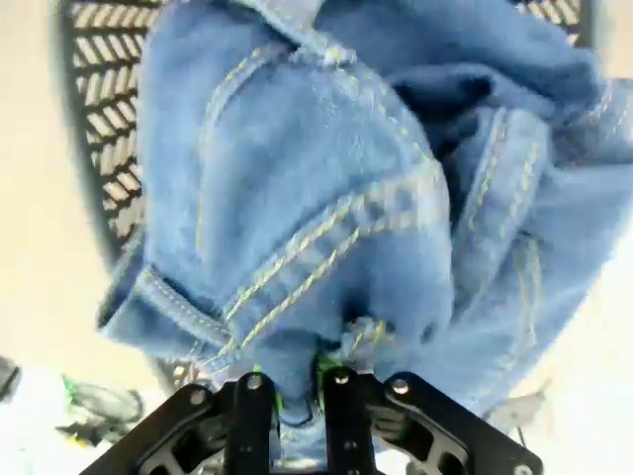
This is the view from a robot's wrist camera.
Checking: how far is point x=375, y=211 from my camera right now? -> 9.9cm
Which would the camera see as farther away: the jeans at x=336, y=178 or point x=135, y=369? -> point x=135, y=369
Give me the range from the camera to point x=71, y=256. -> 32.7cm
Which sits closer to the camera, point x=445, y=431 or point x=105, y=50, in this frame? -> point x=445, y=431
